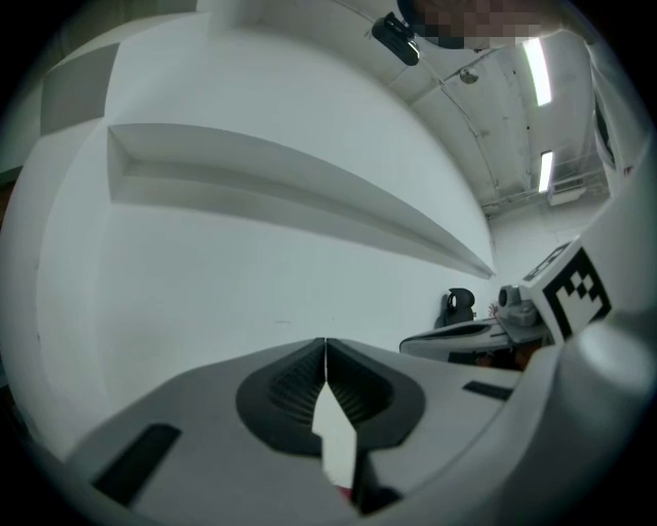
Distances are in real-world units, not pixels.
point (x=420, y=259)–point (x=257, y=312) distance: 86 centimeters
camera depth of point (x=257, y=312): 38 centimeters
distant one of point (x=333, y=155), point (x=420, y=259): Point (x=420, y=259)
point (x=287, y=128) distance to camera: 32 centimeters
